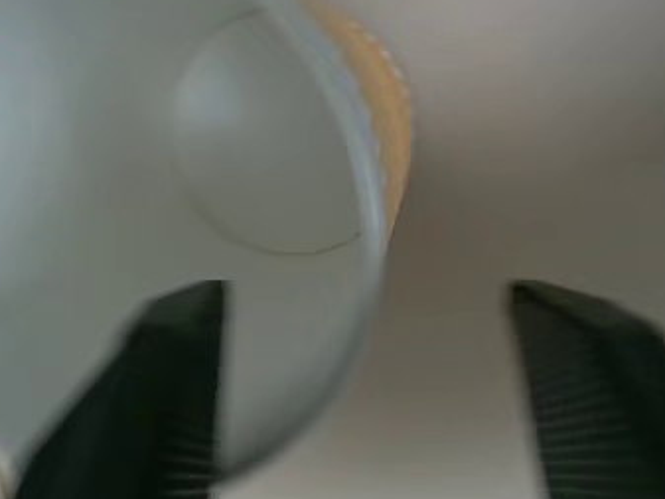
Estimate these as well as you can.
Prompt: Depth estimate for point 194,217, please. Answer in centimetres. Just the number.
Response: 17.6

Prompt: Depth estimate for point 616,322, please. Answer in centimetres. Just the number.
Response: 8.4

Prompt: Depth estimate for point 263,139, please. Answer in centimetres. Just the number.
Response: 17.0

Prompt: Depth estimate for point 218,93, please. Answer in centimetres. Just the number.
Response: 17.1

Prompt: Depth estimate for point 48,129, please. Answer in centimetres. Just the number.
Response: 13.3

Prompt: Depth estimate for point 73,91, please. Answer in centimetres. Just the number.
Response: 13.7

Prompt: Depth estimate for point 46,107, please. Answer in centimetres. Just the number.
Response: 13.0

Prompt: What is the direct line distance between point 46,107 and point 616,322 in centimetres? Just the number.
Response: 9.7

